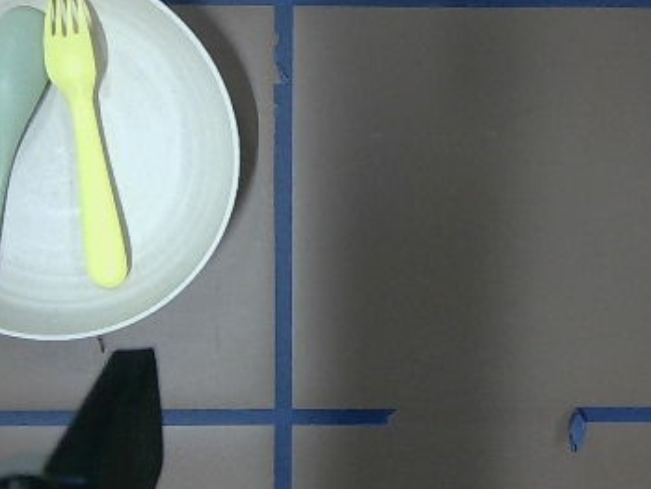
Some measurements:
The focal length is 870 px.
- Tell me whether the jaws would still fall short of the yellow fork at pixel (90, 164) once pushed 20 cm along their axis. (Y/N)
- Y.
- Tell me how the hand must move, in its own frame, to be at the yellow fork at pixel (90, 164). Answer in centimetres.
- 15.8 cm to the left / 2.6 cm down / 29.5 cm forward.
